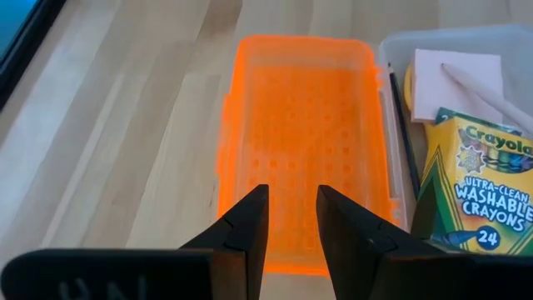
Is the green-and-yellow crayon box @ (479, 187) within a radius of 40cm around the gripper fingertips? yes
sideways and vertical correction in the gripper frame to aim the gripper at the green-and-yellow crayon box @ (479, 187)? 14.2cm right; 3.4cm down
